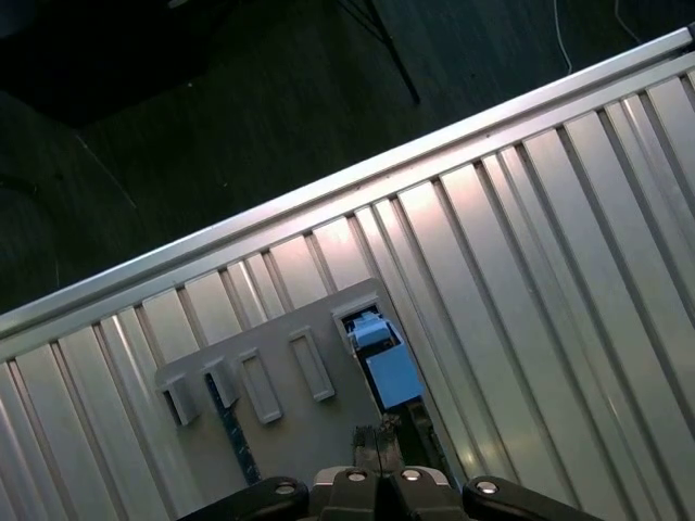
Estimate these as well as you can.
The camera's distance to point (575, 401) comes out to 1.2 ft.
Comparing point (138, 154) with point (504, 443), the object at greater depth is point (138, 154).
The depth of point (229, 35) is 4.0 ft.
Of point (158, 167) and point (66, 499), the camera is farther from point (158, 167).
The camera's distance to point (492, 37) comes out to 4.1 ft.
The 3D distance between point (138, 154) and point (158, 167) comes to 0.2 ft.
